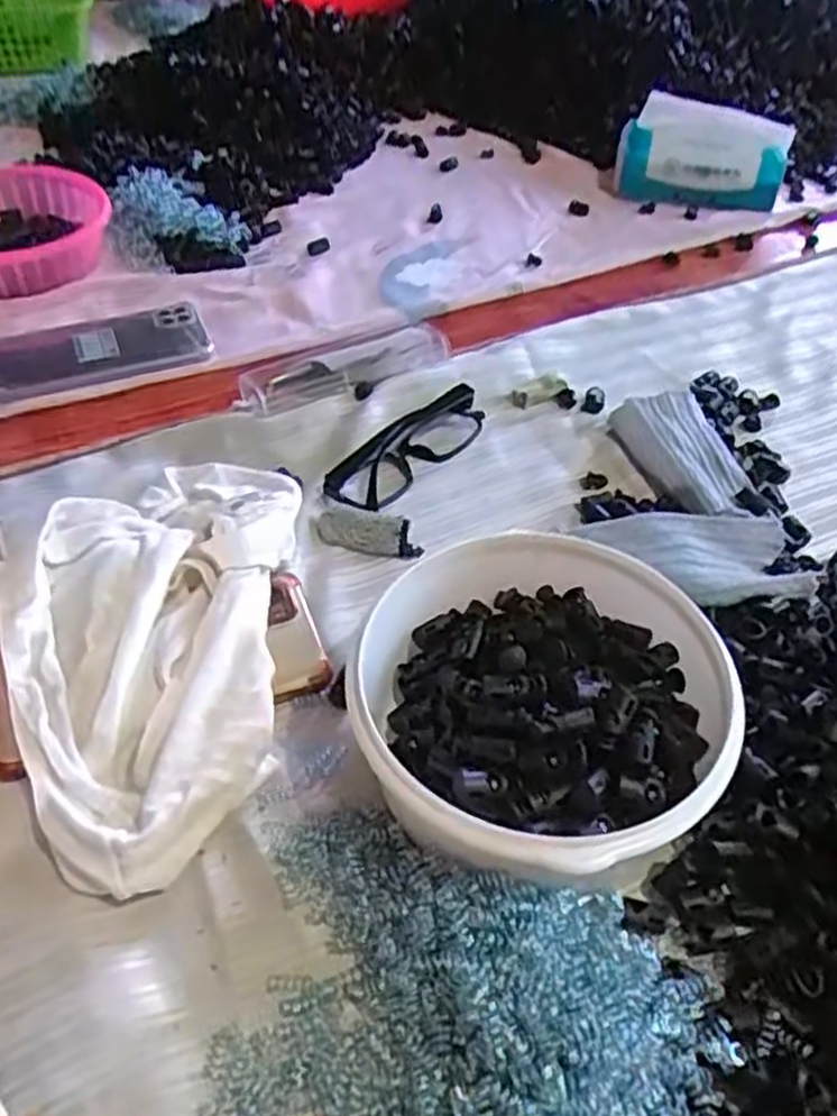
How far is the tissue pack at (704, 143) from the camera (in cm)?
84.5
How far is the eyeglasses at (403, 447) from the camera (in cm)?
55.4
